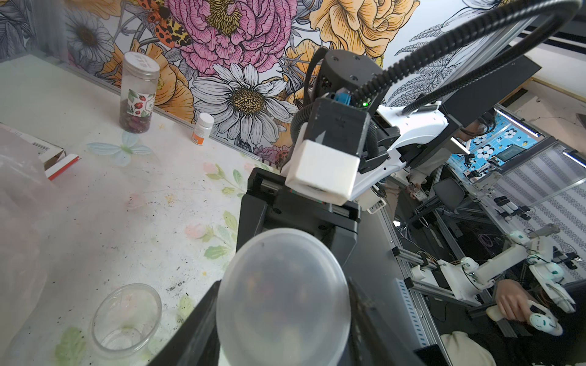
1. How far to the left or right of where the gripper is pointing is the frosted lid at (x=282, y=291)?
It comes to 0.2 centimetres left.
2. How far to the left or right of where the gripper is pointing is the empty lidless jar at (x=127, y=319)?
It comes to 14.6 centimetres left.
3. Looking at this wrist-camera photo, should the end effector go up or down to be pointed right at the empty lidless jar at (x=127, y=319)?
In the picture, down.
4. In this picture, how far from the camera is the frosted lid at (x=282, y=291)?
Roughly 8.2 centimetres from the viewpoint.
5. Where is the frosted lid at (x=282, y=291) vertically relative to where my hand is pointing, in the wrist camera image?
About 1.2 centimetres up.
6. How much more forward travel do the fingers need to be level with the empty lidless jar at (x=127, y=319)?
Something like 5.0 centimetres.
